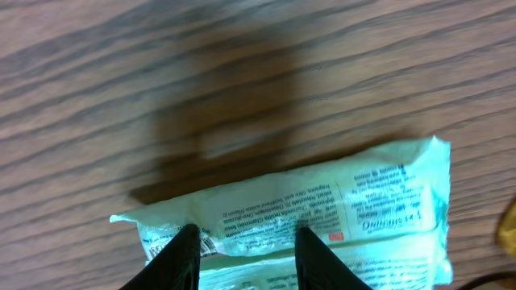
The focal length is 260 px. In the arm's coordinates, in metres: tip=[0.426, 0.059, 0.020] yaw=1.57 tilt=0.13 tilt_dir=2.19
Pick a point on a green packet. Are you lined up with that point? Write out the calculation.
Green packet: at (368, 197)
Where the gripper would land: (254, 233)
Gap right in the image ≈ 0.042 m
Gap up in the image ≈ 0.015 m
Image right, in the arm's axes = (cos(yaw), sin(yaw)) = (cos(1.57), sin(1.57)) = (0.001, 1.000)
Image up, in the arm's axes = (-sin(yaw), cos(yaw)) = (-1.000, 0.001)
Move = gap right · image right + gap up · image up = 0.042 · (0.001, 1.000) + 0.015 · (-1.000, 0.001) = (-0.015, 0.042) m
Goal = tip + move = (0.426, 0.059) + (-0.015, 0.042) = (0.411, 0.101) m
Distance to move = √((-0.015)² + 0.042²) = 0.045 m
Lined up (within 0.02 m)? 0.045 ≥ 0.02, so no
